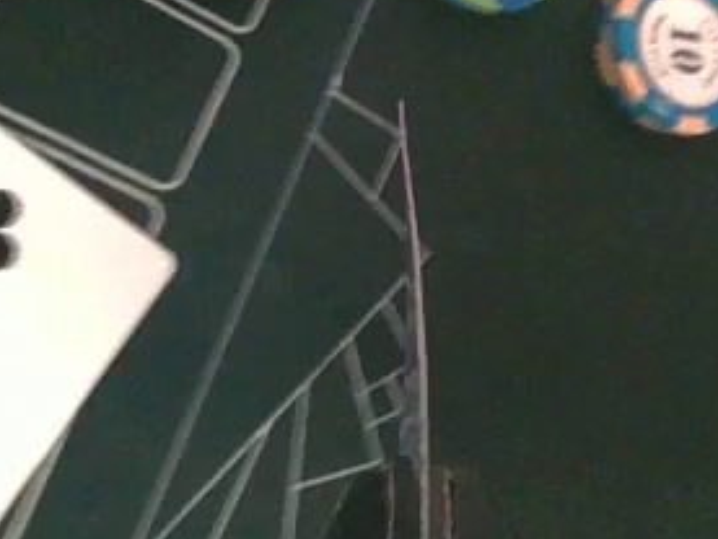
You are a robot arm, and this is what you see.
Looking through the camera, the spot at <278, 200> is about 199 mm away.
The camera is separated from the spot at <620, 358> by 227 mm.
The spot at <680, 19> sits 230 mm from the camera.
distance from the spot at <281, 475> to the spot at <620, 358> is roughly 82 mm
The spot at <348, 115> is at a depth of 206 mm.
